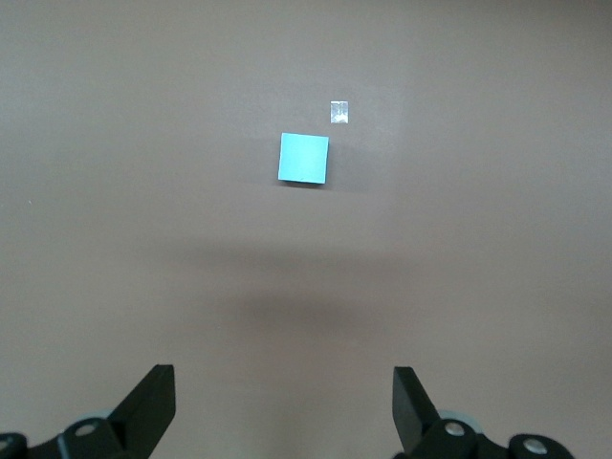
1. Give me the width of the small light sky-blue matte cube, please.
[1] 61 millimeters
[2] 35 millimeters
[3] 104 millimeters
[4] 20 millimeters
1
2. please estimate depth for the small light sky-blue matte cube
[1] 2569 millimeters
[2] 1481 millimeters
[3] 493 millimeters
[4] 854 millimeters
3
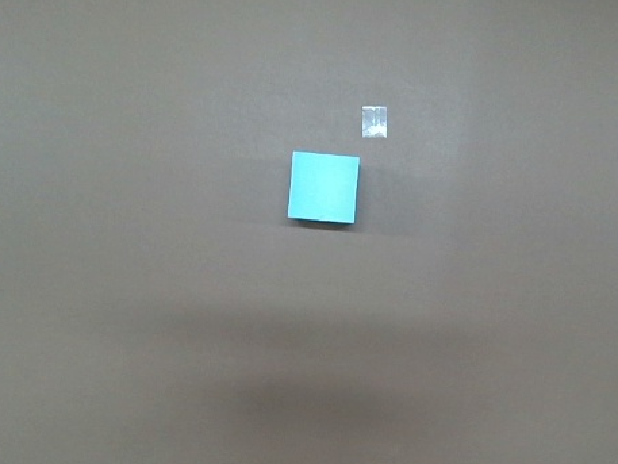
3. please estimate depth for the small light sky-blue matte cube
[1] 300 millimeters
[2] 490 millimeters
2
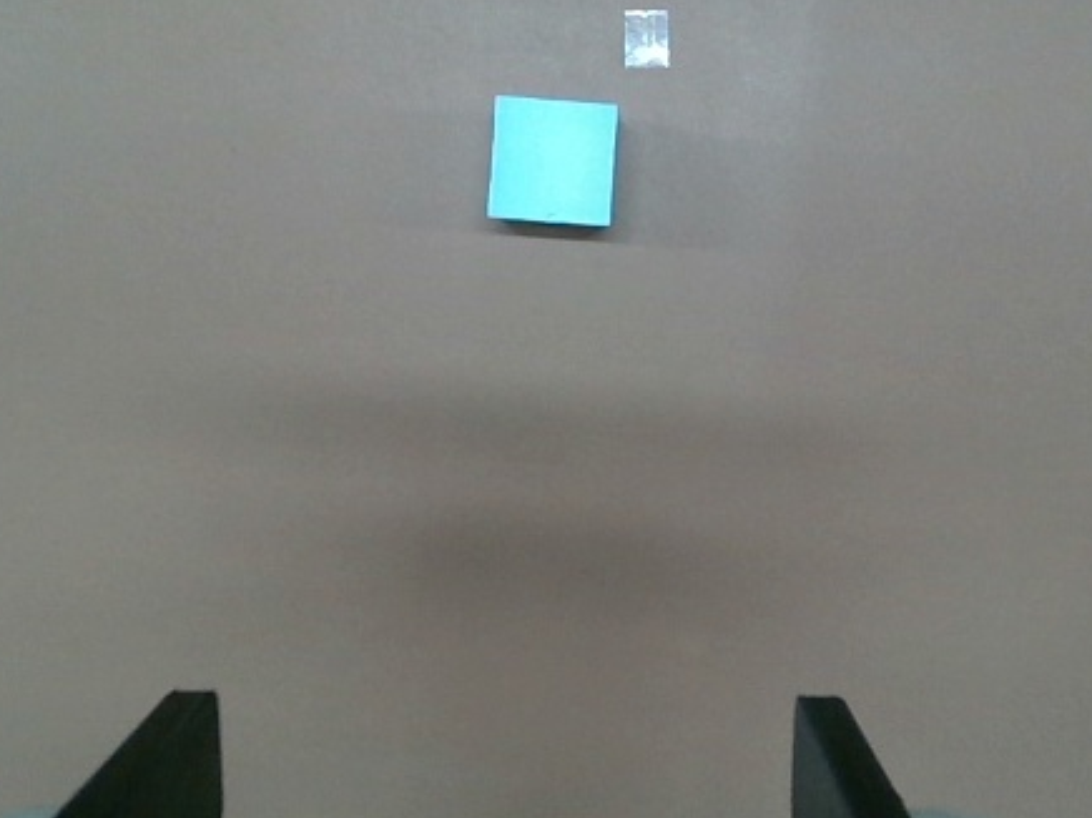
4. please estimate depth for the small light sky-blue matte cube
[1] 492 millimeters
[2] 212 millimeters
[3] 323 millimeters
1
